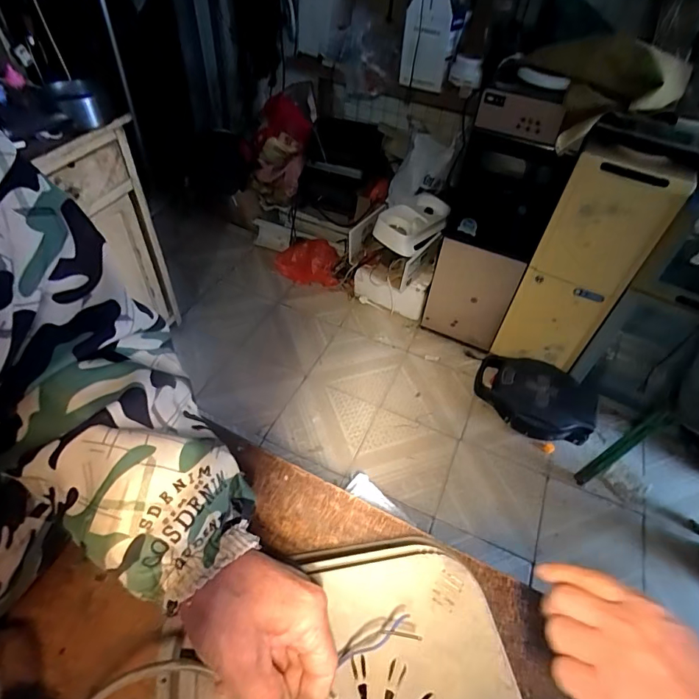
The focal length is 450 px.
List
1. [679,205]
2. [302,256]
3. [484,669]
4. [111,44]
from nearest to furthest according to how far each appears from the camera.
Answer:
[484,669] < [679,205] < [302,256] < [111,44]

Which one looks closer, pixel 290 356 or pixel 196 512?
pixel 196 512

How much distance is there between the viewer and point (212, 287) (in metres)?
1.812

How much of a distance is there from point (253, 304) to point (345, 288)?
1.228 ft

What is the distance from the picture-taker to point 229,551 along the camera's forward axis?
0.273 metres

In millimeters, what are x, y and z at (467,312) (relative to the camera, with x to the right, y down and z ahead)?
(411, -129, 1551)

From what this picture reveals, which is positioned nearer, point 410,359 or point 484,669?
point 484,669

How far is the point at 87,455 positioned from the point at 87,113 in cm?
114.1

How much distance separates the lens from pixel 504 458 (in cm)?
142.0

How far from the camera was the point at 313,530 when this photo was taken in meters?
0.514

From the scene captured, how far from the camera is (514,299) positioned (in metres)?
1.434

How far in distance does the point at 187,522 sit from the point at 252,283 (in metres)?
1.619

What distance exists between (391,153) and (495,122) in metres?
0.613

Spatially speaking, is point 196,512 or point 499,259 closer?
point 196,512

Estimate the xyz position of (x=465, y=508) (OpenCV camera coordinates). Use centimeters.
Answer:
(33.8, 46.5, 130.3)

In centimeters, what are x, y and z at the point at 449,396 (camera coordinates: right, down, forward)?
(34.8, 16.3, 155.8)

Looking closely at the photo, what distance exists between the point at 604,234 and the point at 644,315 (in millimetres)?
309

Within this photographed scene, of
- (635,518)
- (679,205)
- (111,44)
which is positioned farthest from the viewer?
(111,44)

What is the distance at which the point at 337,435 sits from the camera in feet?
4.694

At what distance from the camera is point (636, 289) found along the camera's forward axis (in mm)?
1255

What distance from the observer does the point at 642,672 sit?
0.877 feet

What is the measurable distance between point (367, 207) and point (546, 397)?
2.968 ft

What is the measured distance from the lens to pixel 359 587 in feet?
1.169
